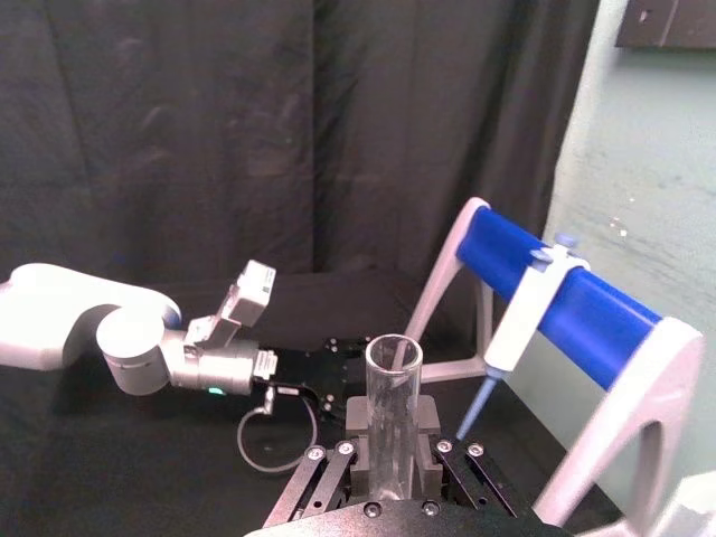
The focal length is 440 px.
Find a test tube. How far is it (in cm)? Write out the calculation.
Pixel: (394, 355)
Opposite edges: (367, 417), (417, 417)
Size in the image = 417 - 367 = 50 px
True size ≈ 1.6 cm
Depth = focal length × true size / size in the image = 440 × 1.6 / 50 = 14.1 cm
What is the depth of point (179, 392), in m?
0.574
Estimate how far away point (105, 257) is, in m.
0.782
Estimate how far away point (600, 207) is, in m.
0.805
